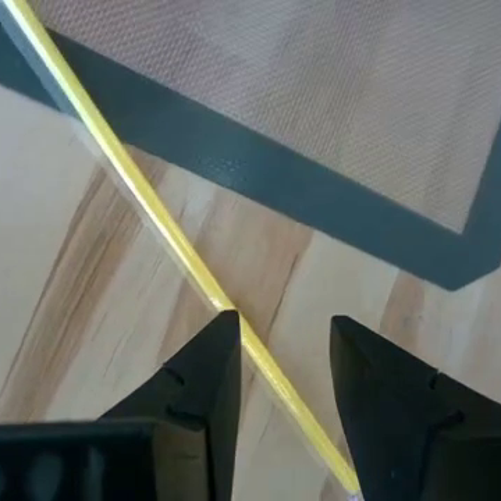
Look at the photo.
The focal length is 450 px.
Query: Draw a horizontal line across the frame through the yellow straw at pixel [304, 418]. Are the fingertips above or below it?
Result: above
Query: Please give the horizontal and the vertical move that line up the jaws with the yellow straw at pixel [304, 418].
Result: 0.5 inches to the right, 3.1 inches down
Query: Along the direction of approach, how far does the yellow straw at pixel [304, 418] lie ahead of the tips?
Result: around 2.6 inches
